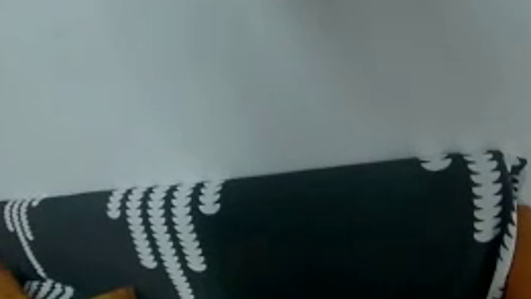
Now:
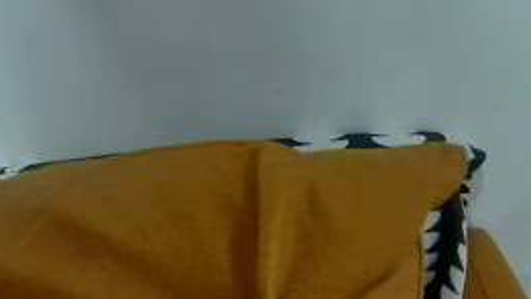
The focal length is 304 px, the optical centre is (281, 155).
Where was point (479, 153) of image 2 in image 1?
[522, 160]
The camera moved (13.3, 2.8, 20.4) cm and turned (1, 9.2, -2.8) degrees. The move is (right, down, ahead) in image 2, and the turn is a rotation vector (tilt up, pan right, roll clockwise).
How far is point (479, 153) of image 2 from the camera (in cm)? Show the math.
Same point in image 1: (522, 160)
Lens distortion: too large to triangulate
Depth by eye: about 23.8 cm
